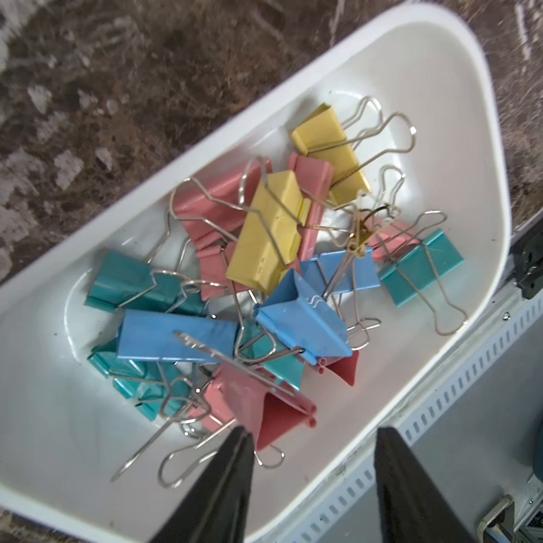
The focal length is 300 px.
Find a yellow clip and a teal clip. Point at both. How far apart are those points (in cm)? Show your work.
Yellow clip: pixel (256, 268), depth ≈ 13.3 cm
Teal clip: pixel (123, 278), depth ≈ 13.7 cm
Gap across the image ≈ 6.1 cm
Depth gap = 13.7 - 13.3 = 0.4 cm
Straight-line distance = √(gap across the image² + depth gap²) = √(6.1² + 0.4²) = 6.1 cm
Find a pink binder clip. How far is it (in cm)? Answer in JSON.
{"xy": [190, 202], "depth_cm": 13.6}
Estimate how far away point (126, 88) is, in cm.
13.3
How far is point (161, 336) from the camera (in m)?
0.136
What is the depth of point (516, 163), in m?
0.265
